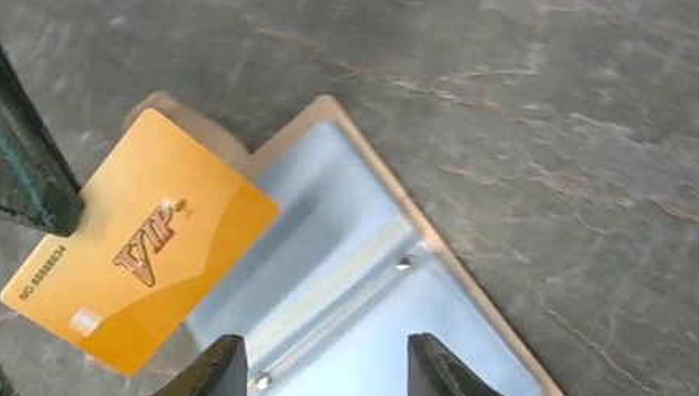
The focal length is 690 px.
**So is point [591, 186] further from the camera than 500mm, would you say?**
No.

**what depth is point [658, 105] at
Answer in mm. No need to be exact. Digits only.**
233

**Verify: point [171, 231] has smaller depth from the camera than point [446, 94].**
Yes.

